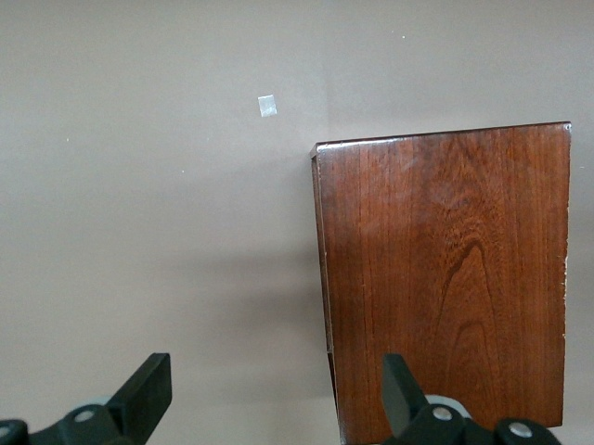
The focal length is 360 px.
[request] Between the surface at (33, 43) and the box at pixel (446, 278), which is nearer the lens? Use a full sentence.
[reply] The box at pixel (446, 278) and the surface at (33, 43) differ in depth, and the closer of them is the box at pixel (446, 278).
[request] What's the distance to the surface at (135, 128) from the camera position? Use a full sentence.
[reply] Looking through the camera, the surface at (135, 128) is about 55.2 centimetres away.
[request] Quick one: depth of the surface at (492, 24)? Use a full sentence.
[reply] The z-distance from the camera to the surface at (492, 24) is 53.5 centimetres.
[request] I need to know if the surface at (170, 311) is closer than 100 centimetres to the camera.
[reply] Yes
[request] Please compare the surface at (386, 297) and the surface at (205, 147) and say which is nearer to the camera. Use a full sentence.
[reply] The nearer to the camera, of the surface at (386, 297) and the surface at (205, 147), is the surface at (386, 297).
